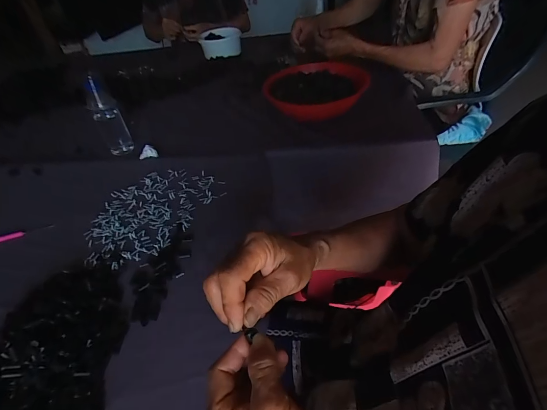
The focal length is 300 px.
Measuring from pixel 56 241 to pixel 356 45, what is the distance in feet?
2.694

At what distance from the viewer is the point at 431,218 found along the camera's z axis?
1.090 feet

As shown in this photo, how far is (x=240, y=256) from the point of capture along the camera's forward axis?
0.792ft

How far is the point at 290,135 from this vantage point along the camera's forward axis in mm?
926

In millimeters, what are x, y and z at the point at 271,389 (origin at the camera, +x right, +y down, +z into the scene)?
(-1, 120, 194)

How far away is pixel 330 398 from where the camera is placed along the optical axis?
1.067 ft

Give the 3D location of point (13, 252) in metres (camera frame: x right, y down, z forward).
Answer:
(-0.447, 0.082, 0.510)

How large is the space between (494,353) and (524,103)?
209.7cm

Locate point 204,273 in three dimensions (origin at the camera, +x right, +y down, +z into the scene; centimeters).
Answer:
(-10.3, 10.2, 44.6)

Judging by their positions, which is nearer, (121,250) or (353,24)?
(121,250)

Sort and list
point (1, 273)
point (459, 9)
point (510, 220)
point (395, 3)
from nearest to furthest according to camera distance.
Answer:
point (510, 220) → point (1, 273) → point (459, 9) → point (395, 3)

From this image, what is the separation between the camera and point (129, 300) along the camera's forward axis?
1.385 ft

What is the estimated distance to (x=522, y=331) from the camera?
0.579 ft

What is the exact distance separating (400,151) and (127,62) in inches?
45.28

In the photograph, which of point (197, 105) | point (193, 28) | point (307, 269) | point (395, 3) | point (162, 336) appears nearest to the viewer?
point (307, 269)

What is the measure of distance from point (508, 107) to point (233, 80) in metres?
1.635

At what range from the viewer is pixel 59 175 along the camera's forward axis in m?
0.656

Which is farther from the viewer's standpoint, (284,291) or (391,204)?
(391,204)

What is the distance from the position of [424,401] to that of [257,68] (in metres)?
1.027

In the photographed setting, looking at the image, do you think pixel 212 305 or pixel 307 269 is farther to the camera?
pixel 307 269

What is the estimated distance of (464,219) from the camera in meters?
0.270

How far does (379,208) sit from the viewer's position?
28.52 inches

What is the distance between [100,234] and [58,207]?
0.437 ft
